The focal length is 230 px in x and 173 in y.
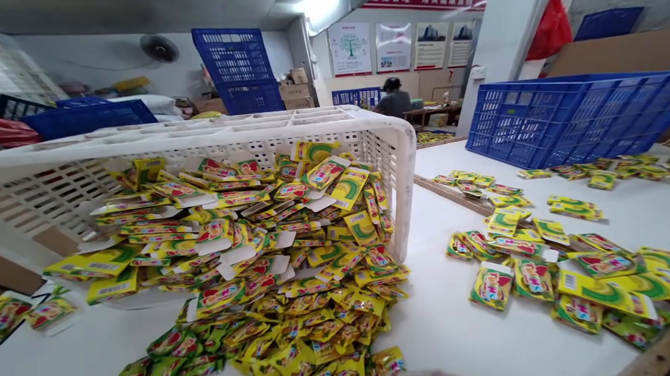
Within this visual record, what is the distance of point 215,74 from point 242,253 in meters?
2.08

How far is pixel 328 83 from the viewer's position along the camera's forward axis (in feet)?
15.32

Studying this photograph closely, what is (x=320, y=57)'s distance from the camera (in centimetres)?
421.8

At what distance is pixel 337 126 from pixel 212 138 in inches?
5.76

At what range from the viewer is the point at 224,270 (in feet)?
1.44

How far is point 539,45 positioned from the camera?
50.86 inches

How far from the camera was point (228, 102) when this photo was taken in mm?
2156

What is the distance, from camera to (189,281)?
1.662 feet

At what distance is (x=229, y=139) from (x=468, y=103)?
202.9 cm

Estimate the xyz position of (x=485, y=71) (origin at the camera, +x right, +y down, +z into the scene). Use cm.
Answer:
(104.8, -105.9, 159.3)

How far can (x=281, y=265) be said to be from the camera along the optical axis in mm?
475

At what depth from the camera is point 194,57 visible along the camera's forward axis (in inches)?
186.93

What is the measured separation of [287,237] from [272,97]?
6.715 ft

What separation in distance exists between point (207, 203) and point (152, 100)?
3671 millimetres

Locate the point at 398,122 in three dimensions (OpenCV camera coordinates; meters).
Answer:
(0.080, -0.107, 0.290)

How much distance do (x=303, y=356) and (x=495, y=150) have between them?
132.7 cm

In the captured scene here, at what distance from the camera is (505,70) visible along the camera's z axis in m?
1.46

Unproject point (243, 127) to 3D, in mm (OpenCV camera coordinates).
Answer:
(-145, -127, 396)
